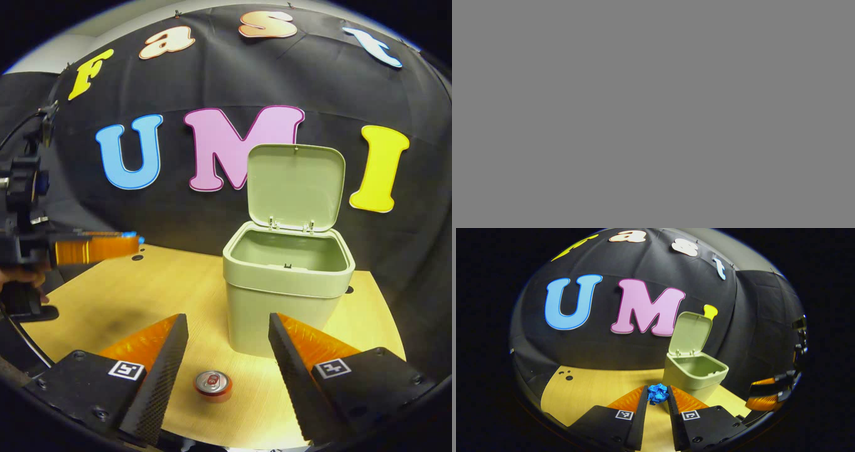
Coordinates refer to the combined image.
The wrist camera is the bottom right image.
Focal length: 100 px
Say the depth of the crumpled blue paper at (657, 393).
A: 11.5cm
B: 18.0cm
A
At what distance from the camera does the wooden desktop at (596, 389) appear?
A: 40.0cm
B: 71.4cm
A
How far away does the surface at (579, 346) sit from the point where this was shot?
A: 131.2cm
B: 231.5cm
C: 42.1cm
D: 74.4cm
C
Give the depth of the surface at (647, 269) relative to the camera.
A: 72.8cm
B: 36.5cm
B
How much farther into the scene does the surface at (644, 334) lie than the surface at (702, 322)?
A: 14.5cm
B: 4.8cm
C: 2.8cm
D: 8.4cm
A
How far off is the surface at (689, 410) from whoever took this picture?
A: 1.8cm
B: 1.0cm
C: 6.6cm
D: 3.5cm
C
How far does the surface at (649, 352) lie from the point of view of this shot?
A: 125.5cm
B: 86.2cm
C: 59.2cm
C
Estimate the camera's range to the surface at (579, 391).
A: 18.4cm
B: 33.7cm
B
